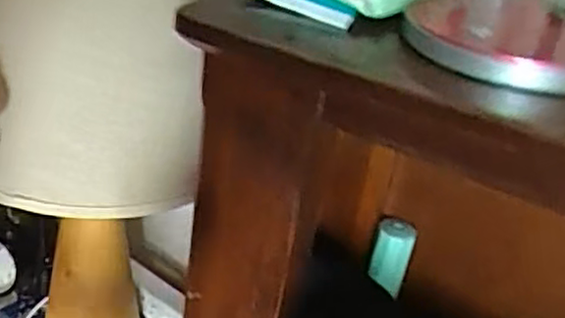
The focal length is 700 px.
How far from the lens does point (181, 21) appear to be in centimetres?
44.8

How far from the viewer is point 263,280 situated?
536mm

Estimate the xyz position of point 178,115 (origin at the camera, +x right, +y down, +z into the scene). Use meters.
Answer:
(-0.082, -0.034, 0.552)

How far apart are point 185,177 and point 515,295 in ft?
0.997

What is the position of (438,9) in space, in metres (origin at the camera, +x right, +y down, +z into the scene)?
(0.109, -0.105, 0.531)

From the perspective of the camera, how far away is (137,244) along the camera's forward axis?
2.907 feet

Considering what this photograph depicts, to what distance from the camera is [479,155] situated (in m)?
0.396

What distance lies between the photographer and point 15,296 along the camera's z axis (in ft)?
2.746

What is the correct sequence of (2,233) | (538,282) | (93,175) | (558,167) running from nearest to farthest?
(558,167) → (93,175) → (538,282) → (2,233)

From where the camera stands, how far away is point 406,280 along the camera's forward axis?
0.681 m

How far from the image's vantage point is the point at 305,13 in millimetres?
475

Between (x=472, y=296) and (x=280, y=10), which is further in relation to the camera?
(x=472, y=296)

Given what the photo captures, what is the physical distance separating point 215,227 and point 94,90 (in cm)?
14.4

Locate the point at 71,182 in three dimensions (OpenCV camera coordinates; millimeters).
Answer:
(-166, 18, 540)

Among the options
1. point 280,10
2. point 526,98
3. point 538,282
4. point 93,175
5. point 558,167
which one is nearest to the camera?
point 558,167

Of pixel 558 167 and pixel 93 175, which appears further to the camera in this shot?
pixel 93 175

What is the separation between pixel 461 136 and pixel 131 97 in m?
0.253

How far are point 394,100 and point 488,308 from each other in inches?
12.52

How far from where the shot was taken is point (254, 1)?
493 mm

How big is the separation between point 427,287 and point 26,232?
0.500 metres

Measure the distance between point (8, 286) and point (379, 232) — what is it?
1.564 feet

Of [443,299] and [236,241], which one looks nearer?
[236,241]

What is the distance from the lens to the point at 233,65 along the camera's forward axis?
0.459m
